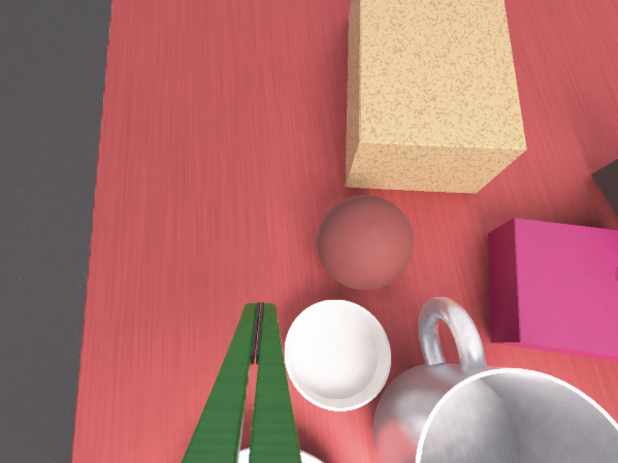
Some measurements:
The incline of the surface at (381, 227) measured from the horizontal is 8°.
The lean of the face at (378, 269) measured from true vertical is 41°.
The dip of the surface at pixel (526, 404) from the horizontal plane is 89°.
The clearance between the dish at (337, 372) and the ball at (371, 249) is 0.3 in.
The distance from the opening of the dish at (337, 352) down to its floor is 0.5 in.
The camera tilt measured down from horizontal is 71°.
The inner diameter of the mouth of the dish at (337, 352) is 2.2 in.
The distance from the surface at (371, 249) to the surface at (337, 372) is 3.1 in.
